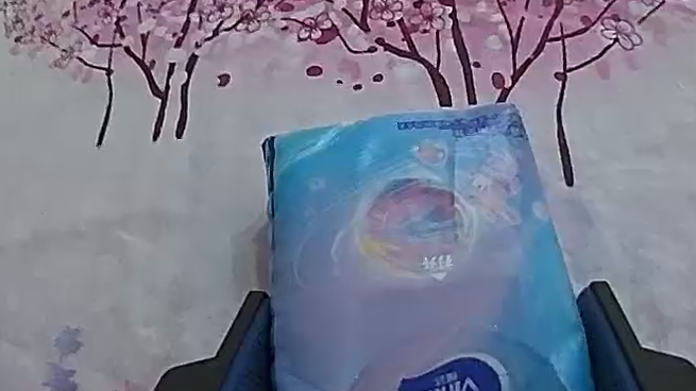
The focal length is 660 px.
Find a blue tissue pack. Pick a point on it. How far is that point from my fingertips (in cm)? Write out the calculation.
Where the fingertips would meet: pixel (438, 322), depth: about 12.9 cm
Blue tissue pack: pixel (429, 343), depth: about 9.9 cm
Forward = object depth - fingertip depth = 9.9 - 12.9 = -3.0 cm
Right of the fingertips: about -0.2 cm
Down from the fingertips: about -0.5 cm
Distance = sqrt(forward^2 + right^2 + down^2) = sqrt((-3.0)^2 + (-0.2)^2 + (-0.5)^2) = 3.0 cm
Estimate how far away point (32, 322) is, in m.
0.123
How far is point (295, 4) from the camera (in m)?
0.184
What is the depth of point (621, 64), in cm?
16.5
